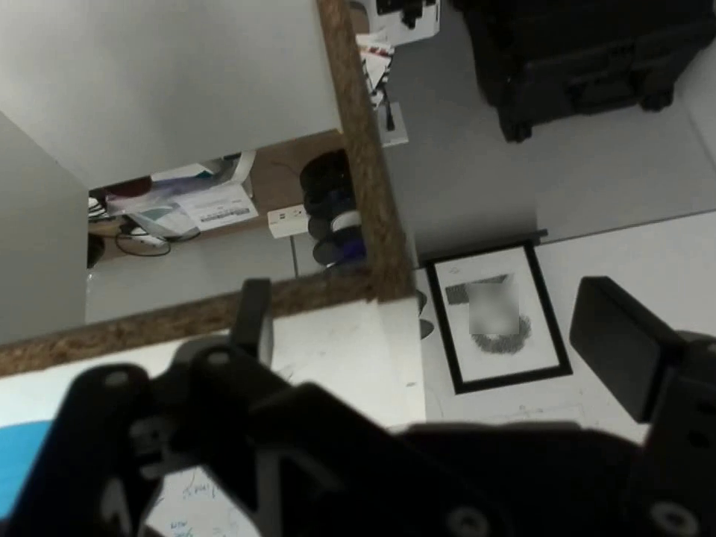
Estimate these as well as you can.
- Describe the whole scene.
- A black gripper is in the foreground, in front of a pale surface with a speckled brown edge. Beyond it are papers, cables and dark round objects on one side, and a black-framed picture with a blurred patch on the other. A large black case sits near the top right on a grey surface.
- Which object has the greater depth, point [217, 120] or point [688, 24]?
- Point [688, 24] is farther.
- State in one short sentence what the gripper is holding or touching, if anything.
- The gripper doesn't appear to be holding anything.
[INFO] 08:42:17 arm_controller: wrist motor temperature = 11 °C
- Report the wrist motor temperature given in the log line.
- 11 °C
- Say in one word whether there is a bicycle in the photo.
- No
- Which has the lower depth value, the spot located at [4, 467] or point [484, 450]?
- Closer: point [484, 450]
